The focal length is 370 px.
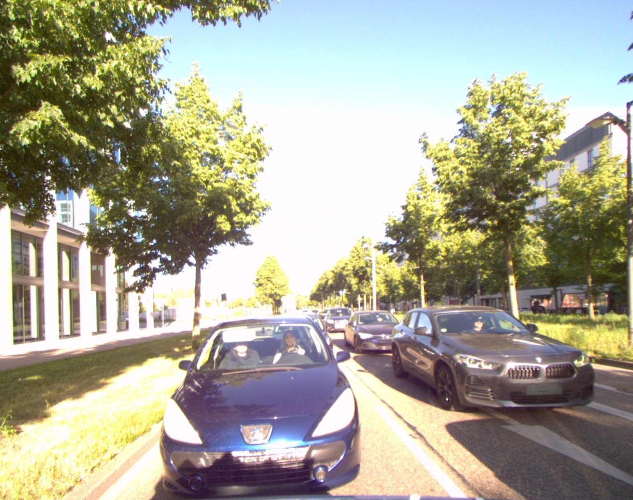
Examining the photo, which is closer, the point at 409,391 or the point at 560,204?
the point at 409,391

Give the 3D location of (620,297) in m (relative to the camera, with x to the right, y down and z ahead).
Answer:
(41.67, 6.92, 53.53)

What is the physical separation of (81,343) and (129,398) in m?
16.5

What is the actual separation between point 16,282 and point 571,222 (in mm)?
34064

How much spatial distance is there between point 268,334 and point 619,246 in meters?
26.9

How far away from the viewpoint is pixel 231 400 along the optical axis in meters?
3.02

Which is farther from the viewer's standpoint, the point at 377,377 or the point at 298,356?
the point at 377,377

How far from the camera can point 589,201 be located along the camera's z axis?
2564cm

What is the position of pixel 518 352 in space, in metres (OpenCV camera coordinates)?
(2.77, 1.43, 5.13)

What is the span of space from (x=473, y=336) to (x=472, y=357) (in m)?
1.95

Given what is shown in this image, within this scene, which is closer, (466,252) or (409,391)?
(409,391)

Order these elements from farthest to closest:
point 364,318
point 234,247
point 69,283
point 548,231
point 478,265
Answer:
point 478,265 > point 548,231 > point 69,283 > point 234,247 > point 364,318

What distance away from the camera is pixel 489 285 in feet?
210

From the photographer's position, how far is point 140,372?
936cm

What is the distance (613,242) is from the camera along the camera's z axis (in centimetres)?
2421

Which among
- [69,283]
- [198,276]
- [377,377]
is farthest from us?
[69,283]

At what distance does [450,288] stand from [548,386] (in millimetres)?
72870

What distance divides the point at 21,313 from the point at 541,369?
2635 centimetres

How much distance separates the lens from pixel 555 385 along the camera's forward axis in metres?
4.61

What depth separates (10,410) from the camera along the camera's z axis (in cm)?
567

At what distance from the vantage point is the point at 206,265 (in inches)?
591

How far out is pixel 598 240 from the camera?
81.6 ft

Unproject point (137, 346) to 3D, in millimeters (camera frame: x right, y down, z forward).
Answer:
(-9280, 4916, 17844)
